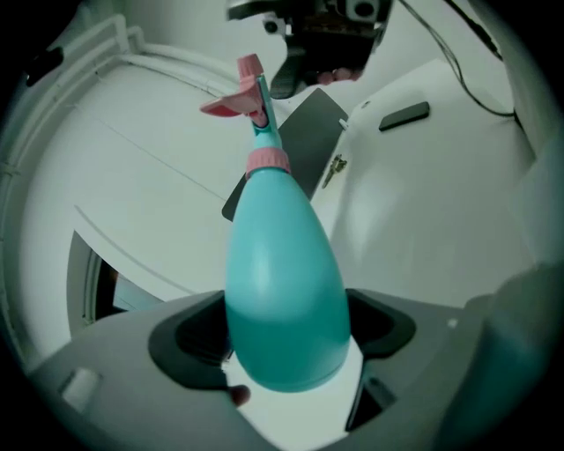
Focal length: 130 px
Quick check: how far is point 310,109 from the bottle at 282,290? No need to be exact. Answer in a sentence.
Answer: Point 310,109 and the bottle at 282,290 are 0.68 m apart.
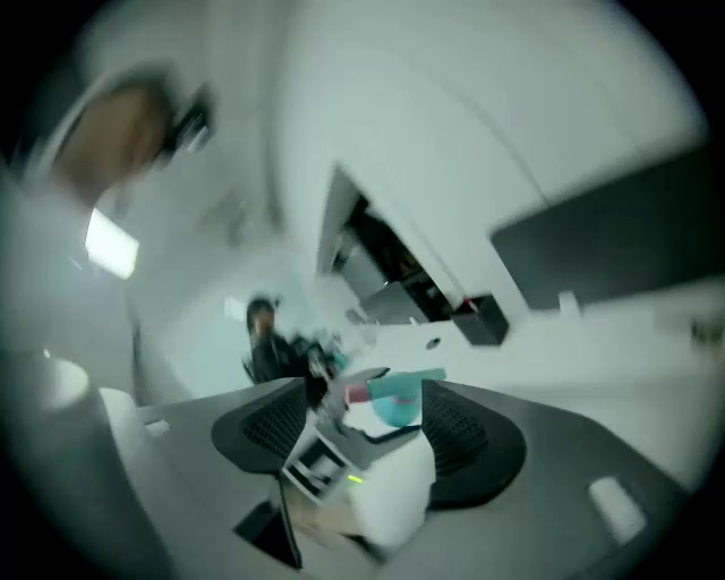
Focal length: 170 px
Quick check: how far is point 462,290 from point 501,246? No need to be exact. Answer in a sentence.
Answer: Point 462,290 and point 501,246 are 0.50 m apart.
